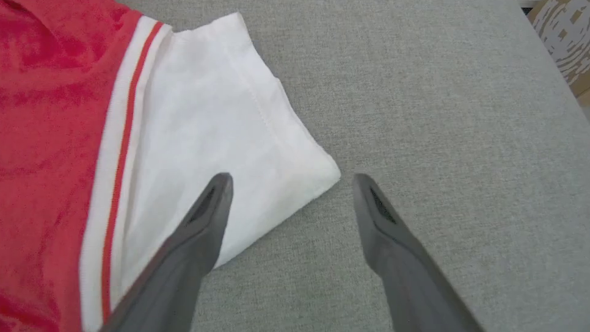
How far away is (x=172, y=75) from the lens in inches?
6.35

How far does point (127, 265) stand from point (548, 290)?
0.219m

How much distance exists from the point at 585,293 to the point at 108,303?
24.9cm

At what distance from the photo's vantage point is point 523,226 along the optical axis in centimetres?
17.6

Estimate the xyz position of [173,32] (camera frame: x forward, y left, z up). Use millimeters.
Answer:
(182, 77, 84)

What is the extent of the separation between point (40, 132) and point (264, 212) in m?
0.117

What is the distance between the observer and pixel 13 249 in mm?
127

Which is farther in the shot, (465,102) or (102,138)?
(465,102)

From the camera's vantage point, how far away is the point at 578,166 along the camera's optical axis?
0.197 metres

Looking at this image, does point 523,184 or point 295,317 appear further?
point 523,184

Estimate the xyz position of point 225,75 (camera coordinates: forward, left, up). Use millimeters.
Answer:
(167, 40, 51)

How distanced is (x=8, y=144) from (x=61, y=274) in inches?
2.80

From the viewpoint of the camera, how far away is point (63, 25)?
154mm

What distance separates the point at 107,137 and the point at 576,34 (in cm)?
83.0

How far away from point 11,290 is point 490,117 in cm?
27.1

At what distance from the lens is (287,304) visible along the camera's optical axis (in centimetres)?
15.1

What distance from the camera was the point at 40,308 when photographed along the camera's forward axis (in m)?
0.125

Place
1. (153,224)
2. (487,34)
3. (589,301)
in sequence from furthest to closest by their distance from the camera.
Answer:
(487,34) → (589,301) → (153,224)

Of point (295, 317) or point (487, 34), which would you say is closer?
point (295, 317)

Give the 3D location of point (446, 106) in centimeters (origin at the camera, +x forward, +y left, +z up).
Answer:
(19.3, -9.8, 3.9)

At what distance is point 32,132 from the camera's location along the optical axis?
14.3 centimetres

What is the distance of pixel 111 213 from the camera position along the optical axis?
135 millimetres

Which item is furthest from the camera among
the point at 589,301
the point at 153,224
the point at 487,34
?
the point at 487,34
